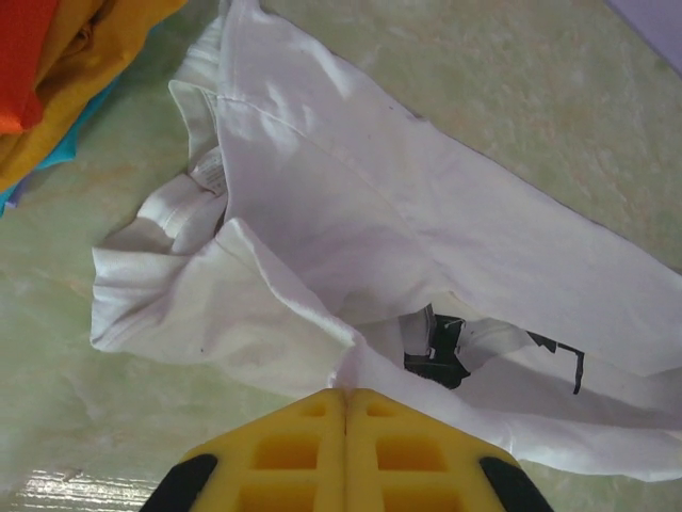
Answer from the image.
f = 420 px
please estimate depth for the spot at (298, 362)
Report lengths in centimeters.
It's roughly 26.5 centimeters from the lens.
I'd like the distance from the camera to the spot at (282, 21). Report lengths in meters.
The camera is 0.299 meters from the spot at (282, 21).
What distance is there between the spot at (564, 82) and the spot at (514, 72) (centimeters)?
Just about 7.9 centimeters.
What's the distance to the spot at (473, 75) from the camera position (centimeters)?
39.4 centimeters.
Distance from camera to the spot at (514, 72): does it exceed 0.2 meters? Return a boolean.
True
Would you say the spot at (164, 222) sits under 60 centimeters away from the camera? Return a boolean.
True
